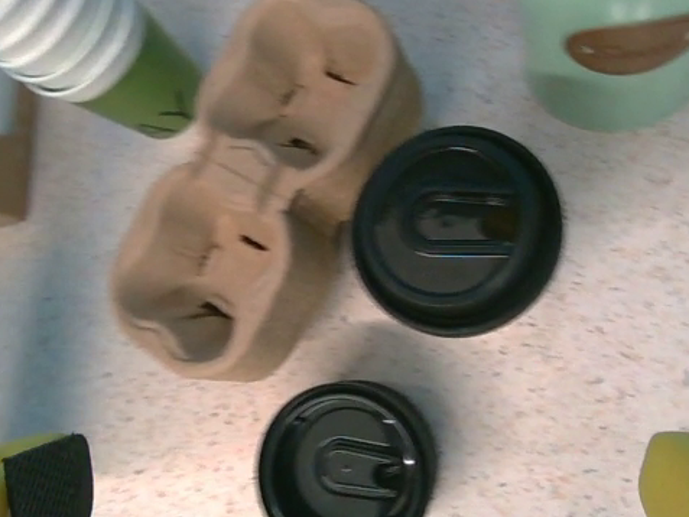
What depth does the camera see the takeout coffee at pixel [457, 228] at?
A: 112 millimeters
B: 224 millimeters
B
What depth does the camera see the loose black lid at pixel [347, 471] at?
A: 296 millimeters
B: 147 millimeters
A
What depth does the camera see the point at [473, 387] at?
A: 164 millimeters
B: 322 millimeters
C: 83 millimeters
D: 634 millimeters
B
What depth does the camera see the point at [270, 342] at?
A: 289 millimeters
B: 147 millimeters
A
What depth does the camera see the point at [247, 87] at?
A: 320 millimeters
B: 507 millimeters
A
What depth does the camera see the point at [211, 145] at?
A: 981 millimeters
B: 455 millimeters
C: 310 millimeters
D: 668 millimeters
C
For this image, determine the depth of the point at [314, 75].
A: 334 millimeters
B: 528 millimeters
A
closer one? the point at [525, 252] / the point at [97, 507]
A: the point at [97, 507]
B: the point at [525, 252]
B
